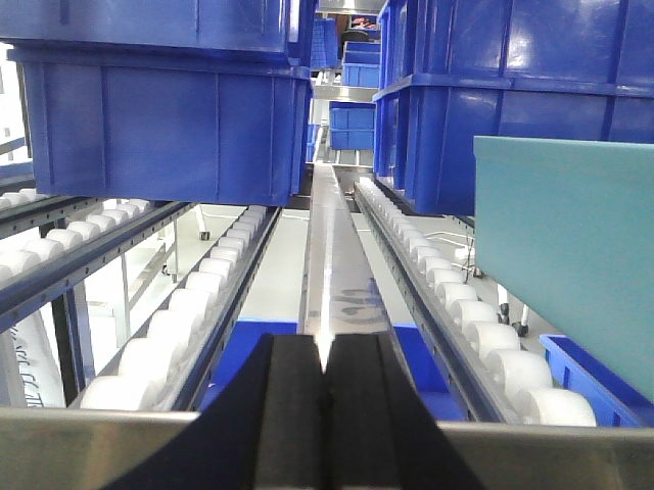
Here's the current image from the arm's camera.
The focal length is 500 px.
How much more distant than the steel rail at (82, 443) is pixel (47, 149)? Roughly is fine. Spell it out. forty-five centimetres
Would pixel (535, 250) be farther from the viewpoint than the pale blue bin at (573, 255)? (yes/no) yes
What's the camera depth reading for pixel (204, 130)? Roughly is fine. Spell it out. sixty-one centimetres
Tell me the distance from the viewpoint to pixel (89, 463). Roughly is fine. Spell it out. seventeen centimetres
